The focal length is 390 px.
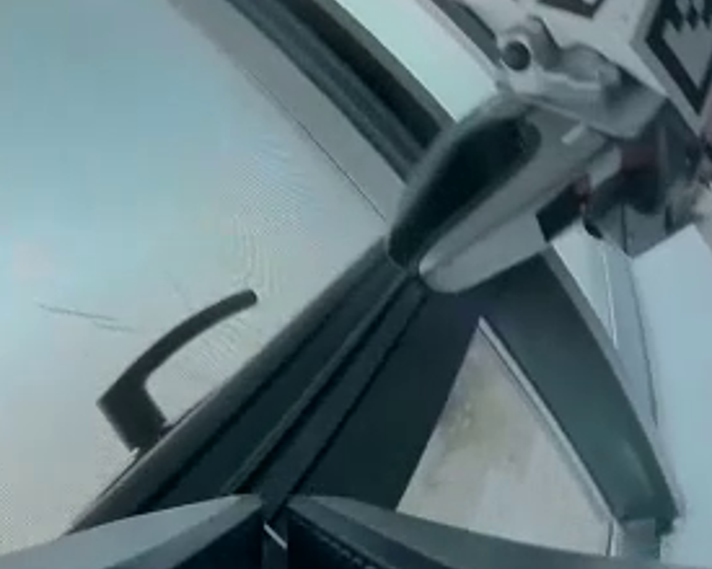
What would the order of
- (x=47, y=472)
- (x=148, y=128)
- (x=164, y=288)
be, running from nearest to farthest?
(x=47, y=472) < (x=164, y=288) < (x=148, y=128)

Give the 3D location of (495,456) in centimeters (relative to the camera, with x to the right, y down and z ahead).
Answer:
(17.7, 20.6, 45.6)

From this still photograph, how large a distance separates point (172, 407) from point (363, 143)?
1.180ft

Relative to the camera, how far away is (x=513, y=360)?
54.1 centimetres

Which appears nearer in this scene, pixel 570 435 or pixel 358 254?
pixel 358 254

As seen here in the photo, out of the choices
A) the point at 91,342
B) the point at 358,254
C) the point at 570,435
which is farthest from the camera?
the point at 570,435

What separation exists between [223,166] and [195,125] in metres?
0.056

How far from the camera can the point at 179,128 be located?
335 mm

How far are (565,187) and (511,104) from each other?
0.199 feet

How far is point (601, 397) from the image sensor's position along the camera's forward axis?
1.647ft

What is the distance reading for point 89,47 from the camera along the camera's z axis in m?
0.304

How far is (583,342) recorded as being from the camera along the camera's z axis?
1.597ft

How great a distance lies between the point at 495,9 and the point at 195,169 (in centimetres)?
282.1

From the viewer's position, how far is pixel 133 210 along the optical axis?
0.858 ft

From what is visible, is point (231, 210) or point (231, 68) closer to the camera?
point (231, 210)

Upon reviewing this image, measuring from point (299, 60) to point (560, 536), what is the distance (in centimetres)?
72.6

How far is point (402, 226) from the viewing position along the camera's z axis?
0.674 feet

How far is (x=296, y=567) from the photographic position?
87 mm

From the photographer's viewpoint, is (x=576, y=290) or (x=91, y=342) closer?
(x=91, y=342)

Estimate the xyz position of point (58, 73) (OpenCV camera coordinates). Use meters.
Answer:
(-0.260, -0.201, 0.266)

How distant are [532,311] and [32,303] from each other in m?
0.527

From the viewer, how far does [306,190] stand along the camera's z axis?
41.3cm

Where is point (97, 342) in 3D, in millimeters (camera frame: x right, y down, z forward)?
(-157, 36, 203)
